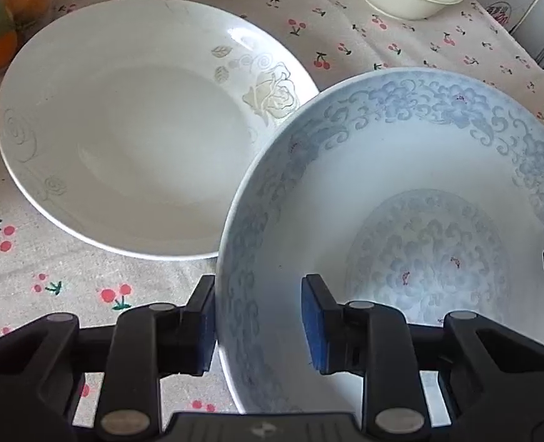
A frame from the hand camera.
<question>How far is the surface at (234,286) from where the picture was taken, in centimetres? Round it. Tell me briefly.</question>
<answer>Relative to the camera, the surface at (234,286) sits at a depth of 15 centimetres.</answer>
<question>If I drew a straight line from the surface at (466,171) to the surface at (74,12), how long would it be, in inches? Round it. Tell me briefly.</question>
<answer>Between the surface at (466,171) and the surface at (74,12), the distance is 9 inches.</answer>
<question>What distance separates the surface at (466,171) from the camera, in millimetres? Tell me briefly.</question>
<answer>The z-distance from the camera to the surface at (466,171) is 190 millimetres.</answer>
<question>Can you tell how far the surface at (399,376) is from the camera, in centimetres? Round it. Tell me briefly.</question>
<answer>The surface at (399,376) lies at roughly 8 centimetres from the camera.</answer>
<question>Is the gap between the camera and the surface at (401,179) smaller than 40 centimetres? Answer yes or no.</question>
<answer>yes</answer>
